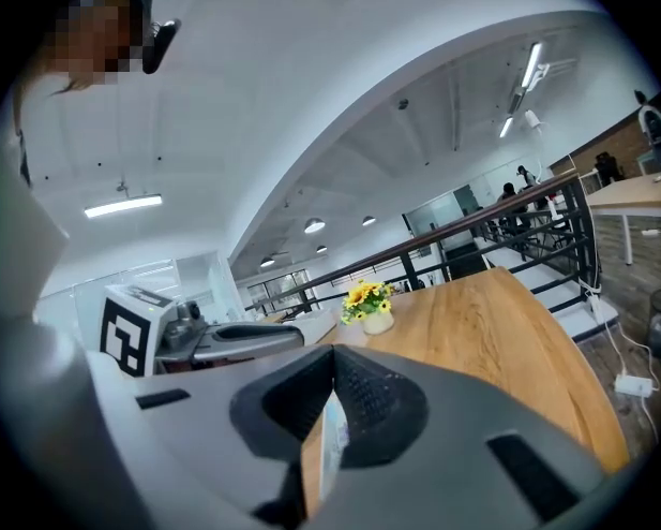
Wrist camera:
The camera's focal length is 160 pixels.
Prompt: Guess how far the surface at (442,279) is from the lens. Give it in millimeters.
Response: 4149 mm from the camera.

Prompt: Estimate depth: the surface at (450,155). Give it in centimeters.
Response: Depth: 423.1 cm.

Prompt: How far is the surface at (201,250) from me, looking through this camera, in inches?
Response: Roughly 111.6 in from the viewpoint.

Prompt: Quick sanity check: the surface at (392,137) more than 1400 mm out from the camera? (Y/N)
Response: Y

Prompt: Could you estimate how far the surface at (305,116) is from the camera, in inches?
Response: Its depth is about 50.0 in.

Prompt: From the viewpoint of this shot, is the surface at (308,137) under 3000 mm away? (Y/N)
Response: Y

